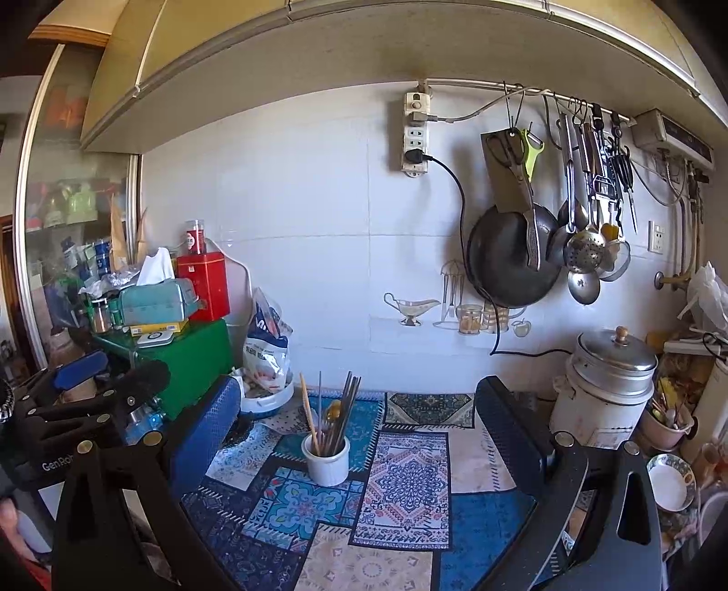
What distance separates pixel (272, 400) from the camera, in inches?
about 24.7 inches
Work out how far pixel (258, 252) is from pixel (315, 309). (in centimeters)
about 22.1 centimeters
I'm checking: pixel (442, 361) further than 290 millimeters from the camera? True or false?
true
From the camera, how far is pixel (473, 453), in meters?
about 0.539 meters
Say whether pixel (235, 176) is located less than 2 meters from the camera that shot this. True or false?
true
